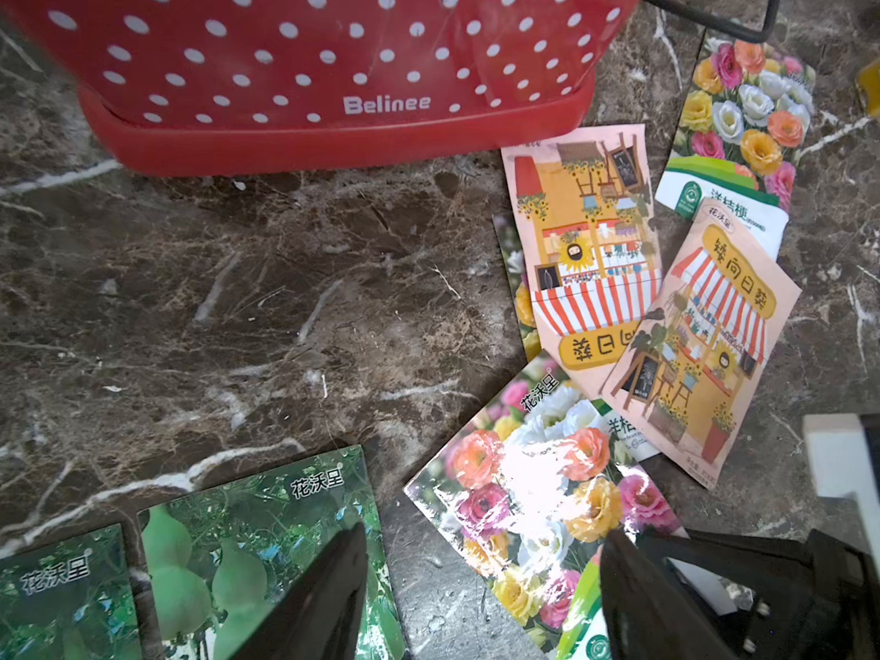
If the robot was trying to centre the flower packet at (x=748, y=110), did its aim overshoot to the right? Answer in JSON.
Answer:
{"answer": "no"}
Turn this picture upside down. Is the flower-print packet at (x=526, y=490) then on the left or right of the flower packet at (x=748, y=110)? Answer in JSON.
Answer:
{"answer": "right"}
